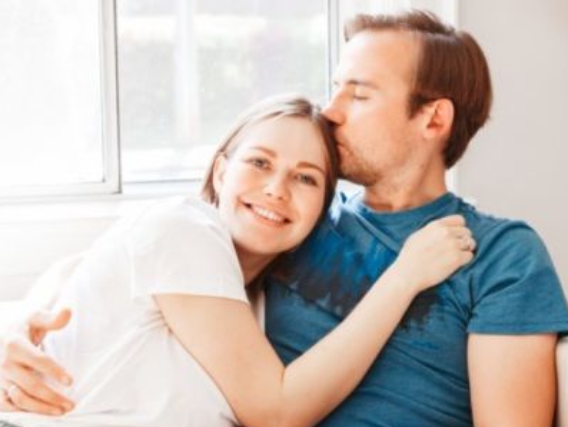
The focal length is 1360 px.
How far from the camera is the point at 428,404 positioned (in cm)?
189

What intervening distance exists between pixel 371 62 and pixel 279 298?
37cm

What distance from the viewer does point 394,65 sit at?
199cm

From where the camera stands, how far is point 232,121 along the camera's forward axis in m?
2.66

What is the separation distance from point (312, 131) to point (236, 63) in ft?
2.45

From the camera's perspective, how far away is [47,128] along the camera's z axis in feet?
8.57

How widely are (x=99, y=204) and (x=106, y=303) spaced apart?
0.74 metres

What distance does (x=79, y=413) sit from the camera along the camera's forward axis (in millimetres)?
1799

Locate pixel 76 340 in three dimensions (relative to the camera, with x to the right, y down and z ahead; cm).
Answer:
(-28, 17, 187)

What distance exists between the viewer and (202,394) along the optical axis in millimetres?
1814

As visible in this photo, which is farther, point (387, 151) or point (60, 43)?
point (60, 43)

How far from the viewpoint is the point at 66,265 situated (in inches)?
82.8

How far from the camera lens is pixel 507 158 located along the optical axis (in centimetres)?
257

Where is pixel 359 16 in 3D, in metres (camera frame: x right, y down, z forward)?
(0.12, -0.30, 2.07)

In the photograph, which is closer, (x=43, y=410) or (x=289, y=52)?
(x=43, y=410)

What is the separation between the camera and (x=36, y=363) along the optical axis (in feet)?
5.88

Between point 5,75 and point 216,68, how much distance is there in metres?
0.39

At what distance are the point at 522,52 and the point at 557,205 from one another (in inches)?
12.0

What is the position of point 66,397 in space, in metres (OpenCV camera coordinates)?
(-0.28, 0.24, 1.81)

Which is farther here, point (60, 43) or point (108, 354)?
point (60, 43)

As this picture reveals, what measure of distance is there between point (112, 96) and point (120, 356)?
855 mm
